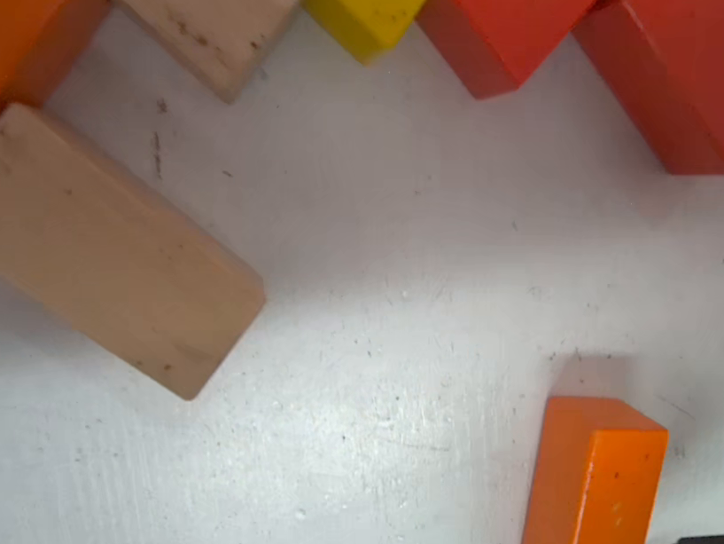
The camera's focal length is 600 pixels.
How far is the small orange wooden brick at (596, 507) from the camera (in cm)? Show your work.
Actual size: about 3.8 cm
Edge pixels: (530, 495), (650, 517)
Size in pixels = sqrt((650 - 530)^2 + (517 - 495)^2) = 122 px
Depth = focal length * actual size / size in pixels = 600 * 3.8 / 122 = 18.7 cm
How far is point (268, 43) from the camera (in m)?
0.13
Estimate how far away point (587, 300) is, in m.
0.20
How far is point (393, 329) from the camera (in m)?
0.18
